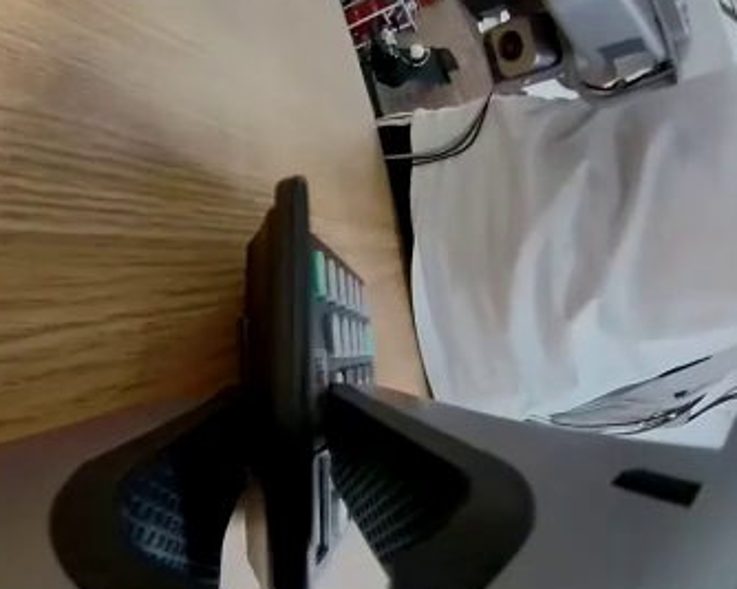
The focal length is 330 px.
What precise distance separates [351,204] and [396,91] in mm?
3148

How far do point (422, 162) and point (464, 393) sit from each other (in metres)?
0.262

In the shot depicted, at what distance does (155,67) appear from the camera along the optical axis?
0.323ft

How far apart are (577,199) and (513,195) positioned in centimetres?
6.9

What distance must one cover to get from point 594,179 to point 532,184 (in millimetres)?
69

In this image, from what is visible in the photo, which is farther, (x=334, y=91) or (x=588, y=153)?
(x=588, y=153)

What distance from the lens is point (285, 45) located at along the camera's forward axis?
20.4cm

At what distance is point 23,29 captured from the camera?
0.047m

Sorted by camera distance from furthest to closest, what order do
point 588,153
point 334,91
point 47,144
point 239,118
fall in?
point 588,153 > point 334,91 > point 239,118 > point 47,144

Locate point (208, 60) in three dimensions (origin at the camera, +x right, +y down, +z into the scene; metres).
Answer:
(-0.077, -0.117, 0.128)

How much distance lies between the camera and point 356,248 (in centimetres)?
26.8

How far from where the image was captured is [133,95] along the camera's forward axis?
0.293 feet

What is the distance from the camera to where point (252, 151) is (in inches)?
6.17

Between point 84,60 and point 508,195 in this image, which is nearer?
point 84,60

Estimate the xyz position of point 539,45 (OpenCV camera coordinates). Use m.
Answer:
(0.100, -0.127, 0.147)

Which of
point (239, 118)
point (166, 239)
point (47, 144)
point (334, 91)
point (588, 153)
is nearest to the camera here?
point (47, 144)

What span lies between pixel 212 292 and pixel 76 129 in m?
0.080

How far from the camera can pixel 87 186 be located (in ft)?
0.250

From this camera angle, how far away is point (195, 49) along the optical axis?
0.393ft

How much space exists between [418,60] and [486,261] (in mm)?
2925

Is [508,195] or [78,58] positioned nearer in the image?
[78,58]

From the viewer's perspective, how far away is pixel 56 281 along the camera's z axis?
6.8cm

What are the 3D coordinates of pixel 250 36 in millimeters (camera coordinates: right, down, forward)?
(-69, -164, 163)
